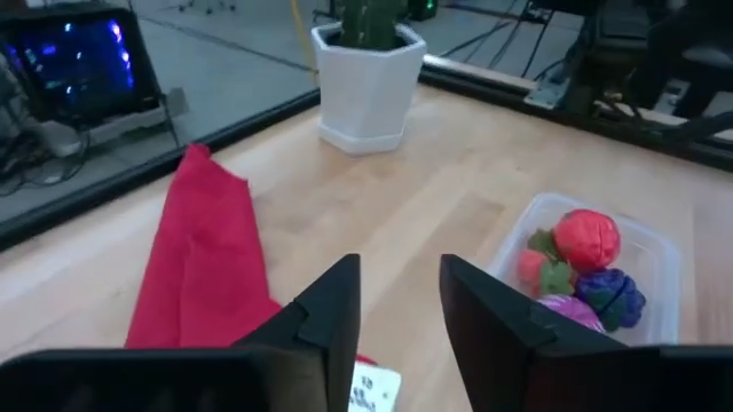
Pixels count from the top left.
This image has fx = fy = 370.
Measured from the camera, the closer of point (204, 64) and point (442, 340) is point (442, 340).
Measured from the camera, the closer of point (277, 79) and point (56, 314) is point (56, 314).
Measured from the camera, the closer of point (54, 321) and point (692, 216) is point (54, 321).
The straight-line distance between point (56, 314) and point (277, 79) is 3146 millimeters.
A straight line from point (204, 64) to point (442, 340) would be 3670 millimeters long.
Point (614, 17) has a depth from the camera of 545 millimeters.
